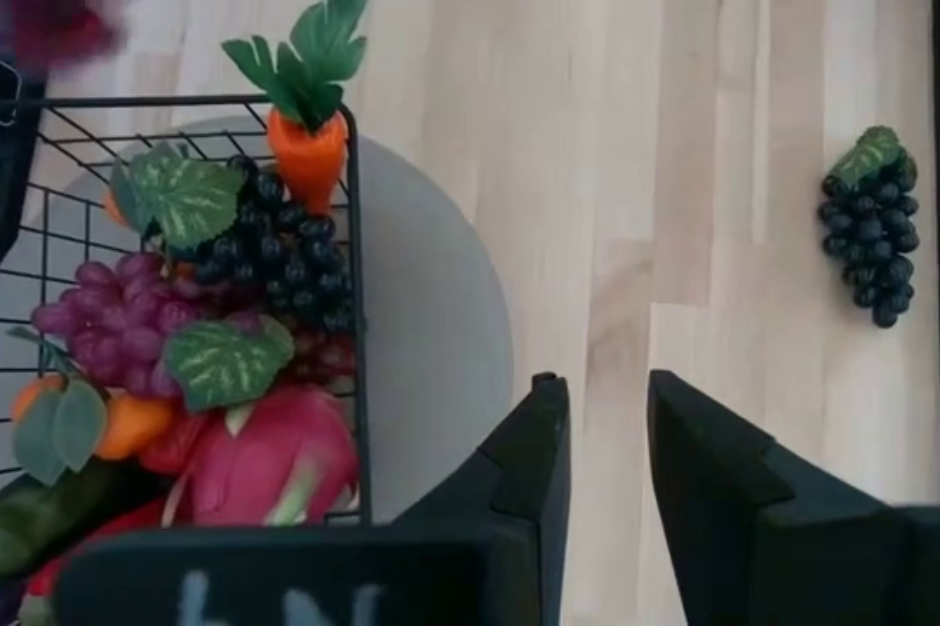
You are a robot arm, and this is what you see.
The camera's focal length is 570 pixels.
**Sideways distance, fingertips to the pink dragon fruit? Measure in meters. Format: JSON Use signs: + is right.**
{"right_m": -0.164}

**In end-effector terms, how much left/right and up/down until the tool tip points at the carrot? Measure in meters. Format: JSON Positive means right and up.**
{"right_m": -0.135, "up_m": 0.033}

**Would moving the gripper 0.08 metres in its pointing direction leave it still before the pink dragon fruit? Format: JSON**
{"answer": true}

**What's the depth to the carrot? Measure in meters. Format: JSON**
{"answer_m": 0.299}

